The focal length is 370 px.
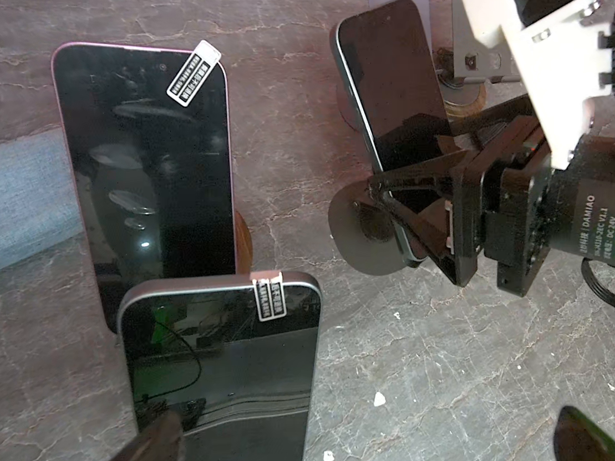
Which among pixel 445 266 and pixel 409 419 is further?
pixel 409 419

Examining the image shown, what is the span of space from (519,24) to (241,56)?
0.279 metres

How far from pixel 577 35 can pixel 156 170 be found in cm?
20.0

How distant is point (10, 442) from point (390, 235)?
10.42 inches

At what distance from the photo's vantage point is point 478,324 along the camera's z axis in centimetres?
30.1

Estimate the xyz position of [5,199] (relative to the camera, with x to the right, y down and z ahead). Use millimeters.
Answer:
(-177, -18, 257)

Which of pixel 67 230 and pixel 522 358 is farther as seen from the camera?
pixel 522 358

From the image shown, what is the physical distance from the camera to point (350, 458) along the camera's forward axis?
10.03 inches

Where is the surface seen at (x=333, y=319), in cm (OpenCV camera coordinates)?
(2.1, 6.3, 28.7)

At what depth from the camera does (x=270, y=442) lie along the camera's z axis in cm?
18.9

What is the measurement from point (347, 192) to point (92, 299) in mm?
196

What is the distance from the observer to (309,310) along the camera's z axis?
0.499ft

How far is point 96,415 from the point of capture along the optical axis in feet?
0.815

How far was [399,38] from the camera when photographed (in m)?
0.214

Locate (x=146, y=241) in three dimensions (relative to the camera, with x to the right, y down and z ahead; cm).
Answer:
(-8.3, 0.5, 21.7)

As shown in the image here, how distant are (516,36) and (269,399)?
0.182m

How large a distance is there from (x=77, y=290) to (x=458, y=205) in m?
0.246

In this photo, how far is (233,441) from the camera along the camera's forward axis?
0.602 ft

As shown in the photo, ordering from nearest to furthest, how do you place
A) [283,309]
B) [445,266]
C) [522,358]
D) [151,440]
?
[151,440]
[283,309]
[445,266]
[522,358]

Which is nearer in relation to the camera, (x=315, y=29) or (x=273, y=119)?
(x=273, y=119)

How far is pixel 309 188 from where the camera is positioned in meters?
0.325

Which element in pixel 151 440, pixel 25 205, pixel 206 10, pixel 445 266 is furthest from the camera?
pixel 206 10

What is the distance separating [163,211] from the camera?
0.212 metres
